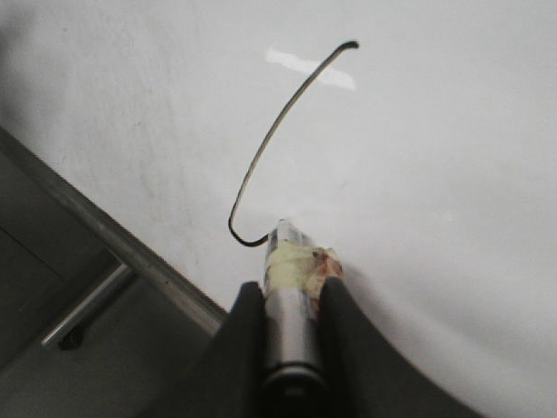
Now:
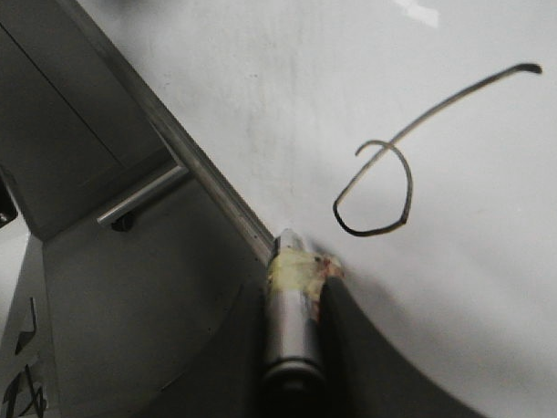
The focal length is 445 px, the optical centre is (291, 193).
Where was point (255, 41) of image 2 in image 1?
[133, 92]
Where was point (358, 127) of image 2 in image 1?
[233, 142]
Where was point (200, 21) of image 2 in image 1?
[83, 89]
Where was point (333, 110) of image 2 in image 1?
[209, 134]
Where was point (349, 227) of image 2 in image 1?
[246, 241]
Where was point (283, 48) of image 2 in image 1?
[158, 91]
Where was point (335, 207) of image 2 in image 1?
[230, 225]
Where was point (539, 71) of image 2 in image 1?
[356, 46]
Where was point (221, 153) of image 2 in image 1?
[122, 209]
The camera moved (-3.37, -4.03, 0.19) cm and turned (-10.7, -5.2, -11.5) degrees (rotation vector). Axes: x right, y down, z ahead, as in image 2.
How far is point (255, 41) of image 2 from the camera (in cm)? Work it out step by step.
In image 1: (133, 92)
Lens distortion: small
With the camera's turn undone = (133, 92) rotated by (10.7, 5.2, 11.5) degrees = (200, -23)
Disparity in y = -23 − 41 = -64 px
Pixels from centre = -23 − 193 = -216 px
Depth = (focal length × move down − pixels from centre × move ahead) / disparity = (445 × (-4.03) − (-216) × 0.19) / (-64) = (-1793.35 − (-41.04)) / (-64) = -1752.31 / (-64) = 27.4 cm
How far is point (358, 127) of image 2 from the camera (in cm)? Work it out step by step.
In image 1: (233, 142)
Lens distortion: small
With the camera's turn undone = (233, 142) rotated by (10.7, 5.2, 11.5) degrees = (292, 49)
Disparity in y = 49 − 127 = -78 px
Pixels from centre = 49 − 193 = -144 px
Depth = (focal length × move down − pixels from centre × move ahead) / disparity = (445 × (-4.03) − (-144) × 0.19) / (-78) = (-1793.35 − (-27.36)) / (-78) = -1765.99 / (-78) = 22.6 cm
